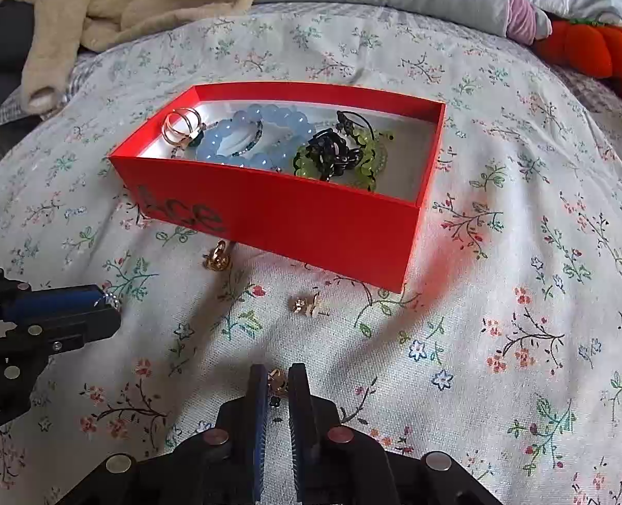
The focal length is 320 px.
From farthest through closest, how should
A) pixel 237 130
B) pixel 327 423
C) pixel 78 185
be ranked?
pixel 78 185
pixel 237 130
pixel 327 423

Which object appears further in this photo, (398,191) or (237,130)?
(237,130)

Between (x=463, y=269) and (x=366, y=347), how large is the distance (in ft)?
0.225

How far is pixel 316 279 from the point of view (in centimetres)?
15.3

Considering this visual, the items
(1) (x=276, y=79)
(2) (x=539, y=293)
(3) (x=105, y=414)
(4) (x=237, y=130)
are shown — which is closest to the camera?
(3) (x=105, y=414)

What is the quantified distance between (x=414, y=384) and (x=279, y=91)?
187 millimetres

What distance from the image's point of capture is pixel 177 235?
189 millimetres

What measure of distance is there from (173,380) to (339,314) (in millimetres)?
84

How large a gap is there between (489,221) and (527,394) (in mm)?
103

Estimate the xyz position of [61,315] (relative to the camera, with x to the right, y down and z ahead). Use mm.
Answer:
(-112, 25, 109)

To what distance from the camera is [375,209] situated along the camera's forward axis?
114 millimetres

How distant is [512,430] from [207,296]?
16.7 cm

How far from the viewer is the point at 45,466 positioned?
0.090 m

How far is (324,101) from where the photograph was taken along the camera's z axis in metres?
0.184

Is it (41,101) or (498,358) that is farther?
(41,101)

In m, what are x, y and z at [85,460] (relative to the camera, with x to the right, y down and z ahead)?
(-0.107, 0.096, 0.098)

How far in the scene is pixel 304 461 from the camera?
0.212 feet

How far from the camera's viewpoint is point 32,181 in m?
0.257

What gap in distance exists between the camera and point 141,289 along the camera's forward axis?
16.4 centimetres

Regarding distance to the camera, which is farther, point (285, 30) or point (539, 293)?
point (285, 30)

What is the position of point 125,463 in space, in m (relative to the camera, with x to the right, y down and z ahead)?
(-0.043, 0.049, 0.053)

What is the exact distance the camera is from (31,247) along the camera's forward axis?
0.624 feet

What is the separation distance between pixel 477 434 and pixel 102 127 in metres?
0.435
